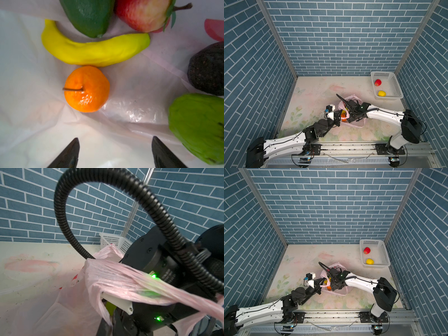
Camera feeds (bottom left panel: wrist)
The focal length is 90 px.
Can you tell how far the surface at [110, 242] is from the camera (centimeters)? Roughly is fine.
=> Roughly 79 centimeters
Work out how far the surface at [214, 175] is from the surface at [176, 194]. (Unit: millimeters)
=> Roughly 154 millimeters
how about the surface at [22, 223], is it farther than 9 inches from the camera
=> Yep
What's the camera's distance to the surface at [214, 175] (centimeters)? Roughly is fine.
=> Roughly 50 centimeters
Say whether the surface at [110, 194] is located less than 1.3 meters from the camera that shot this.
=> Yep
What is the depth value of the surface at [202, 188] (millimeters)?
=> Roughly 530 millimeters
